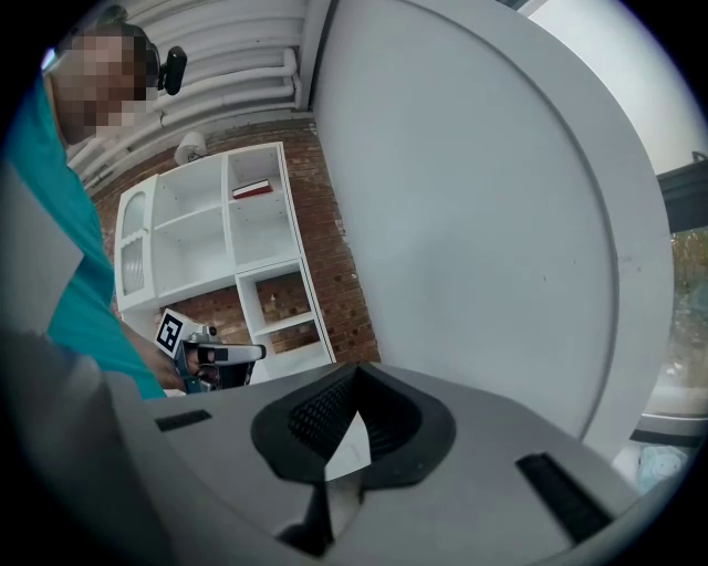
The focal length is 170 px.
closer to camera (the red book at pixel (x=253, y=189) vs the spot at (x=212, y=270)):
the red book at pixel (x=253, y=189)
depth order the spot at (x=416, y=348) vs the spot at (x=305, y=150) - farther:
the spot at (x=305, y=150)
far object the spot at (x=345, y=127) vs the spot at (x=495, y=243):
the spot at (x=345, y=127)
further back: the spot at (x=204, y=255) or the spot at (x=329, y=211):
the spot at (x=329, y=211)
